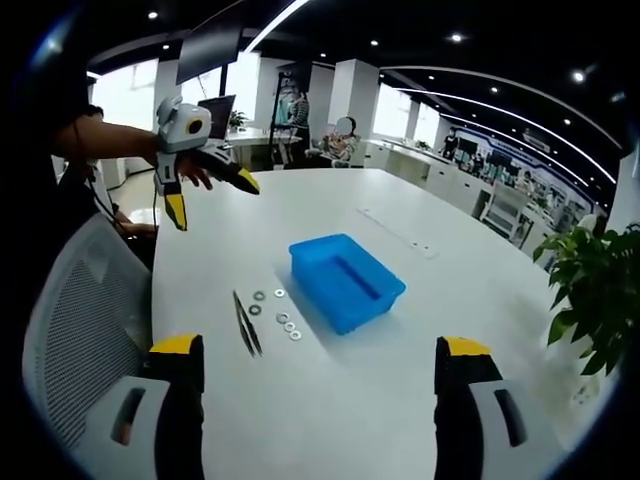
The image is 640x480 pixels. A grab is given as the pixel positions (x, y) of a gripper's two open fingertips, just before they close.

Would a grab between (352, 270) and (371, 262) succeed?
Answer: Yes

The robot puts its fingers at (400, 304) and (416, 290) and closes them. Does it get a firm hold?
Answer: No

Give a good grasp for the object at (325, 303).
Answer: [[298, 297], [325, 282]]

